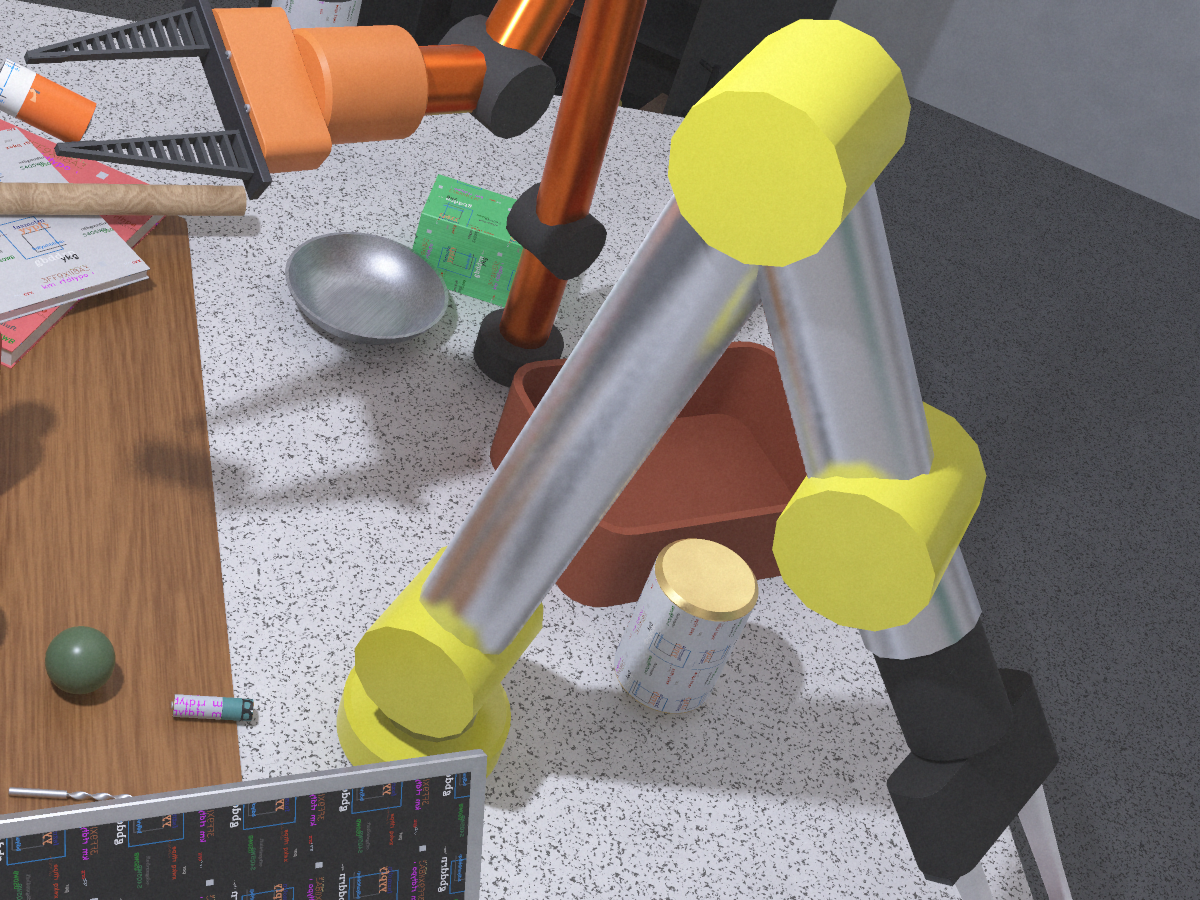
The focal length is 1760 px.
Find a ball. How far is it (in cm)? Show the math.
Position in the image: (80, 660)
Edges: (45, 660), (114, 660)
Apparent size = 114 − 45 = 69 px
Actual size ≈ 4.1 cm
Distance = focal length × actual size / apparent size = 1760 × 4.1 / 69 = 104.6 cm
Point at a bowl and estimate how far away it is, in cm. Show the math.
Position in the image: (366, 287)
Edges: (285, 268), (446, 308)
Apparent size = √((446 − 285)² + (308 − 268)²) = 166 px
Actual size ≈ 13.5 cm
Distance = focal length × actual size / apparent size = 1760 × 13.5 / 166 = 143.1 cm
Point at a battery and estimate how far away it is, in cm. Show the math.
Position in the image: (44, 103)
Edges: (31, 125), (52, 82)
Apparent size = √((52 − 31)² + (125 − 82)²) = 48 px
Actual size ≈ 2.5 cm
Distance = focal length × actual size / apparent size = 1760 × 2.5 / 48 = 91.7 cm
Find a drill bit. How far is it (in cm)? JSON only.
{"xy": [61, 794], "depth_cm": 105.4}
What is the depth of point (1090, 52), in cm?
368.0
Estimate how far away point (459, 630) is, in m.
1.046
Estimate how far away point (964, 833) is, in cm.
93.4
